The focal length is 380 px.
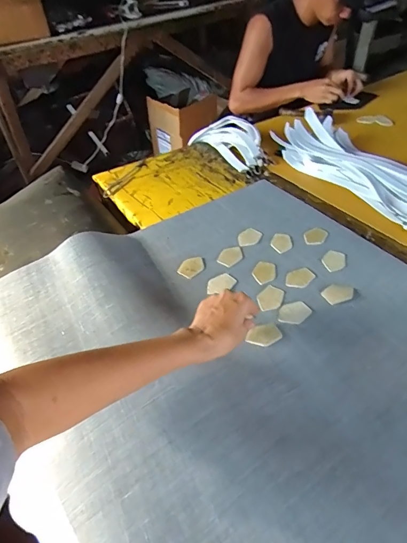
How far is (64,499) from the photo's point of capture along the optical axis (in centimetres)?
42.2

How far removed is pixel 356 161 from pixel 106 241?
0.632m

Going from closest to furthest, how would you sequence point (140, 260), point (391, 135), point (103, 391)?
point (103, 391), point (140, 260), point (391, 135)

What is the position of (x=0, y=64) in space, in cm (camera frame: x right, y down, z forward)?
(-111.4, -113.1, 205.7)

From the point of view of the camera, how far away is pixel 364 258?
0.695 metres

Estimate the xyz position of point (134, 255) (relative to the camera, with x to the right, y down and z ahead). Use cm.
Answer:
(-12.5, -2.9, 67.9)

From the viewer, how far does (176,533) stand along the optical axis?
1.270 ft

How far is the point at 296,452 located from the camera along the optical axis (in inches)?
17.11

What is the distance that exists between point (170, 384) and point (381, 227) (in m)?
0.554

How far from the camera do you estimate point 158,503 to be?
403 mm

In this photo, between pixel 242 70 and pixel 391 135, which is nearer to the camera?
pixel 391 135

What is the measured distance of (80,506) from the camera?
1.348 feet

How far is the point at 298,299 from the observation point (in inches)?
24.80

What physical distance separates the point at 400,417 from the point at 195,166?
738 millimetres

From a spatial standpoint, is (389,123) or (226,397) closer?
(226,397)

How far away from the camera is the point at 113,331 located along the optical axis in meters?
0.547

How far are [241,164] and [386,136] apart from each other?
0.466 meters

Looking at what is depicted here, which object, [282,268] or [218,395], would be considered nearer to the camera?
[218,395]

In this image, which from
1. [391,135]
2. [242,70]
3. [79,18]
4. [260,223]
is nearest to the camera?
[260,223]

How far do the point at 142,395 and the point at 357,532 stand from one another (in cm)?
27.3

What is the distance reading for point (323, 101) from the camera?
1287 millimetres

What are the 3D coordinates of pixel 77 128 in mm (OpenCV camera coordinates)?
(-837, -954, 2498)

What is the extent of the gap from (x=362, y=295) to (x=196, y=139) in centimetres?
67.9
